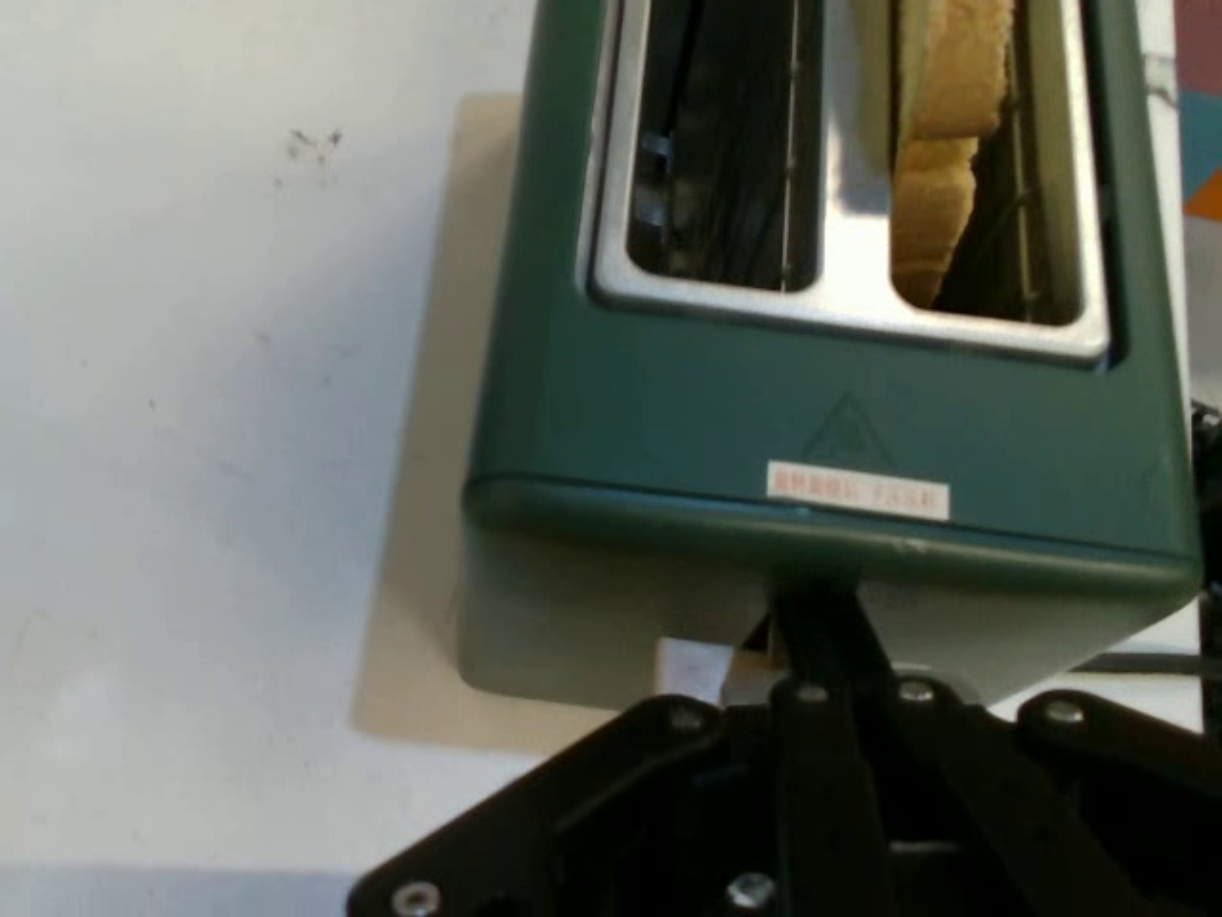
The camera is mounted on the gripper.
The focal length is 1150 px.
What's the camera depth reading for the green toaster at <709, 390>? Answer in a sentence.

The green toaster at <709, 390> has a depth from the camera of 19.4 cm.

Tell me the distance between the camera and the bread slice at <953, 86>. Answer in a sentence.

The range from the camera to the bread slice at <953, 86> is 19.4 cm.

